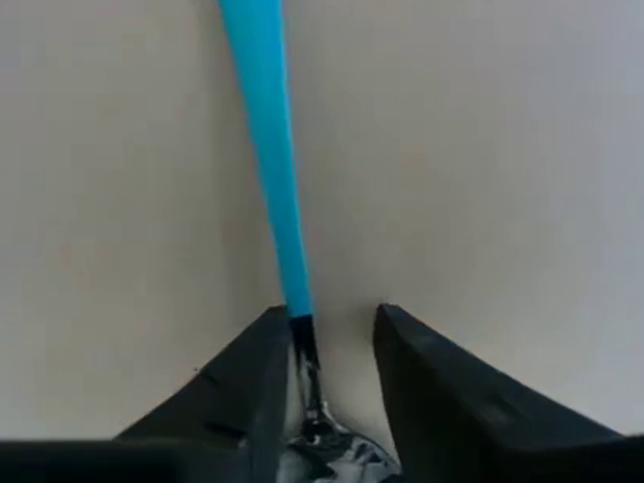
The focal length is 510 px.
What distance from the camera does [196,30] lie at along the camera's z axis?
3.74 inches

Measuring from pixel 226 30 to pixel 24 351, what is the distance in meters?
0.081

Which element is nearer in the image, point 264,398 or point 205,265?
point 264,398

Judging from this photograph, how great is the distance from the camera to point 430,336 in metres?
0.089

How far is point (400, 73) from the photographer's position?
96 mm

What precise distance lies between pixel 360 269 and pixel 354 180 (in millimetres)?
18

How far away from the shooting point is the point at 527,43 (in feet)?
0.311

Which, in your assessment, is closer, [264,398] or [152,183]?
[264,398]

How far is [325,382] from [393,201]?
0.131 feet

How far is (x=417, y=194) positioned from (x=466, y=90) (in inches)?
0.83

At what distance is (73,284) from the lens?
0.347 feet

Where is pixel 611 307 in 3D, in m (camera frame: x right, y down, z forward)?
(0.059, 0.013, 0.106)

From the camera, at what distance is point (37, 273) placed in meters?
0.105

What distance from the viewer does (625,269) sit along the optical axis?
10.4 cm

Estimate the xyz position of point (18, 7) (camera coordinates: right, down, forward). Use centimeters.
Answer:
(-5.7, -4.4, 9.3)

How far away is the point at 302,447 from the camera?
10.6 centimetres

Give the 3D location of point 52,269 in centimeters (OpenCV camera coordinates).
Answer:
(-5.7, 0.6, 10.5)

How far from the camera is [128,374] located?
111mm

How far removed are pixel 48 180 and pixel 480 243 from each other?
88 mm
